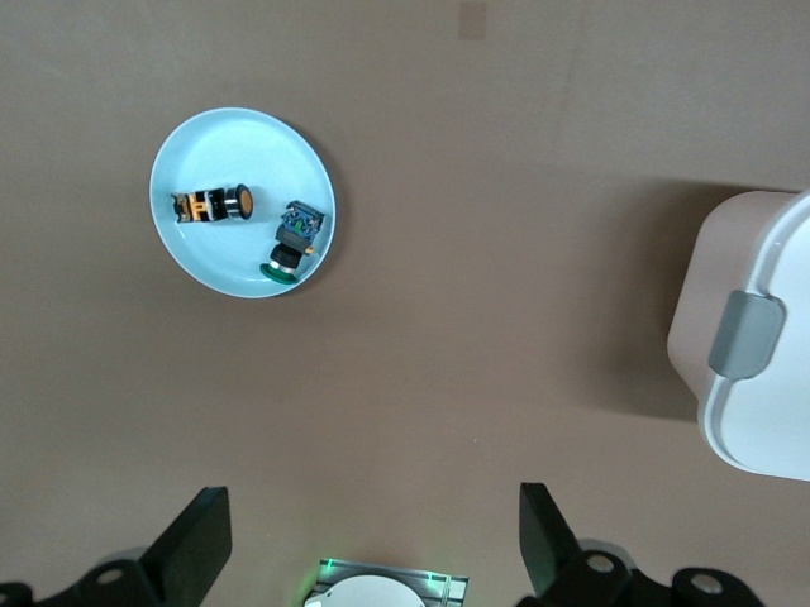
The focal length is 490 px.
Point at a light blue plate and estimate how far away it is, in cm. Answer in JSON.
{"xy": [228, 149], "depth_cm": 47.9}
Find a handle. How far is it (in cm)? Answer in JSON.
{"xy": [760, 368], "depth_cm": 36.1}
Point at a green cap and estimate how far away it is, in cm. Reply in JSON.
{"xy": [292, 240], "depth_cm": 47.8}
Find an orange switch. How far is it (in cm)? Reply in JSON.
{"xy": [211, 204], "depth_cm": 46.1}
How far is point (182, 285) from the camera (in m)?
0.530
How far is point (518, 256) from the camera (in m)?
0.499
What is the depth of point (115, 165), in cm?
49.3
